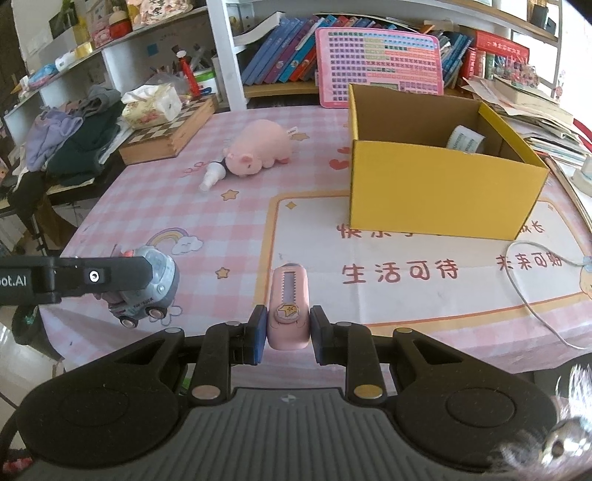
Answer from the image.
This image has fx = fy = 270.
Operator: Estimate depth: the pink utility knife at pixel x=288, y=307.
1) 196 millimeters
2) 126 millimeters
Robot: 2)
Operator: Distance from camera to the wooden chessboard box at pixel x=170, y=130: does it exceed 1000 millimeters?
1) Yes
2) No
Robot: 2)
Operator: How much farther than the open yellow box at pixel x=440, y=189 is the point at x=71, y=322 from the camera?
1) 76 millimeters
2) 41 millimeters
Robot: 2)
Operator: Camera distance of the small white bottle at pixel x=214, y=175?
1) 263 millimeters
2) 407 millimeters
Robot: 2)
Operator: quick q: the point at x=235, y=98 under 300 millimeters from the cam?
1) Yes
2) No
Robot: 2)
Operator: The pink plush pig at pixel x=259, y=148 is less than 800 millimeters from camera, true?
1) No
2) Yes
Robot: 2)
